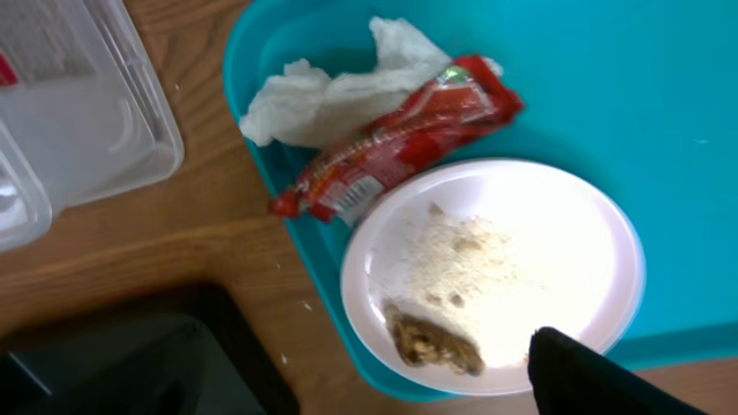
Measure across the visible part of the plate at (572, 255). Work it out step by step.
Real size: about 18.5 cm
Edge pixels: (360, 338), (621, 210)
Size in pixels = sqrt((621 - 360)^2 + (338 - 210)^2) = 291 px
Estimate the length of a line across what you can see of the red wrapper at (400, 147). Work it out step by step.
Real size: about 12.3 cm
Edge pixels: (308, 211), (498, 80)
Size in pixels = sqrt((498 - 308)^2 + (211 - 80)^2) = 231 px
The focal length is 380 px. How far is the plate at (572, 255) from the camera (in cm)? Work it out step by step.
Depth = focal length * real size / size in pixels = 380 * 18.5 / 291 = 24.2 cm
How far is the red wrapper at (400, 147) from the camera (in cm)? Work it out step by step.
Depth = focal length * real size / size in pixels = 380 * 12.3 / 231 = 20.2 cm
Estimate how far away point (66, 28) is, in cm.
19.4
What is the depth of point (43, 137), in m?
0.160
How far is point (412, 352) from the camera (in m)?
0.265
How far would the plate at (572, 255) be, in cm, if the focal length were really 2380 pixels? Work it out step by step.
Depth = focal length * real size / size in pixels = 2380 * 18.5 / 291 = 151.3 cm
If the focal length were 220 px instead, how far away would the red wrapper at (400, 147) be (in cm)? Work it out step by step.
Depth = focal length * real size / size in pixels = 220 * 12.3 / 231 = 11.7 cm
